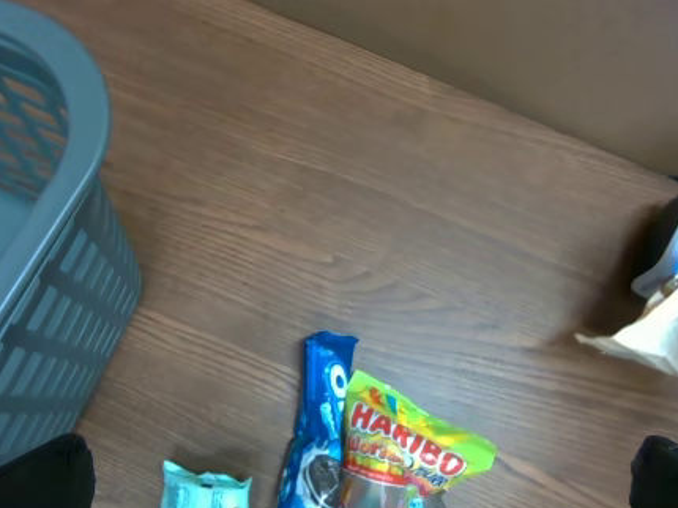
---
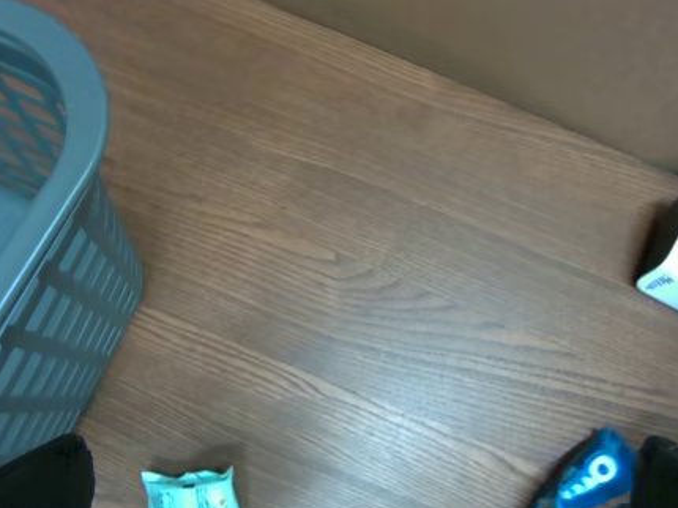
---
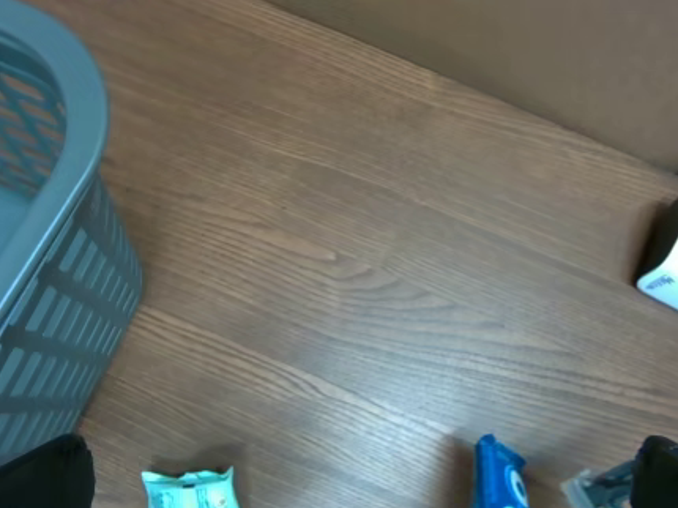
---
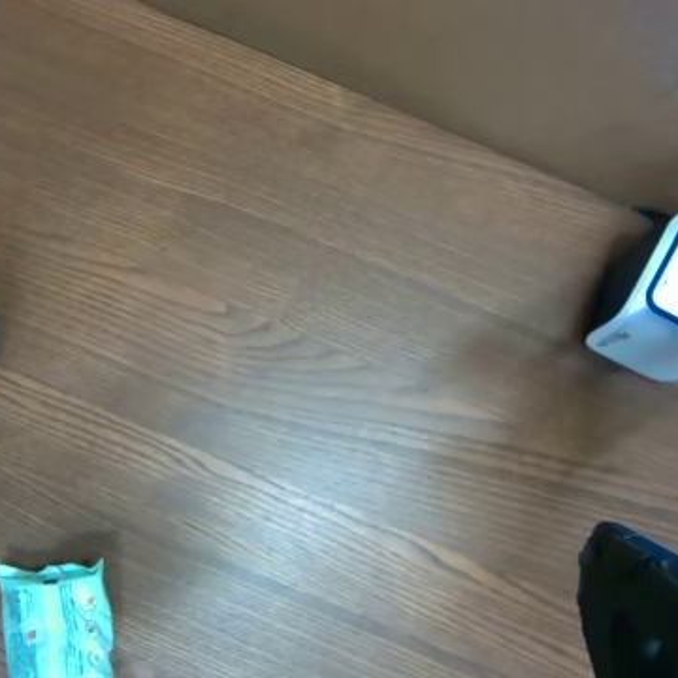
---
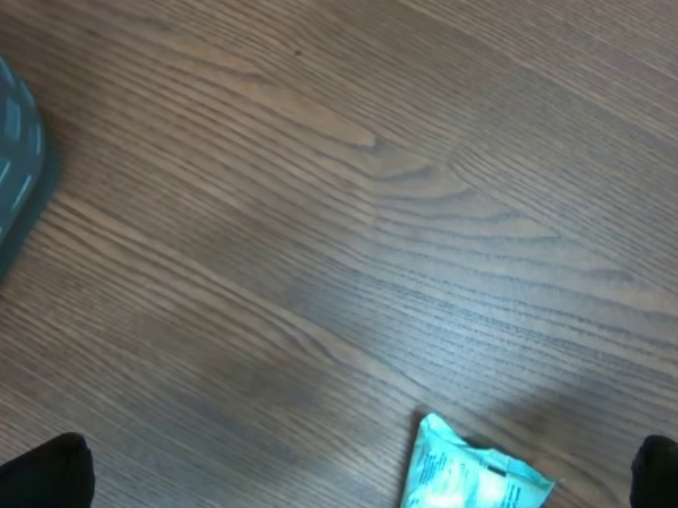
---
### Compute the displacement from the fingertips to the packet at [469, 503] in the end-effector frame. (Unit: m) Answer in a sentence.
Shift 0.063 m to the right, 0.164 m down and 0.132 m forward.

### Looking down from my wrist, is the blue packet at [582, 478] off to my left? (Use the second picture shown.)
nope

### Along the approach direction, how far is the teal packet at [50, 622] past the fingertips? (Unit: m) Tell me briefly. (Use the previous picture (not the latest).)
Roughly 0.213 m.

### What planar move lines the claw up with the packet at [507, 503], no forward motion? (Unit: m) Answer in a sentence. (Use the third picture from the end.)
It needs 0.116 m to the right and 0.252 m down.

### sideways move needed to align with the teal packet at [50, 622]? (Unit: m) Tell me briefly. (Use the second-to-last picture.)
Around 0.135 m to the left.

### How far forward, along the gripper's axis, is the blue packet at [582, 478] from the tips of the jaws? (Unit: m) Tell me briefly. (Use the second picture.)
0.267 m ahead.

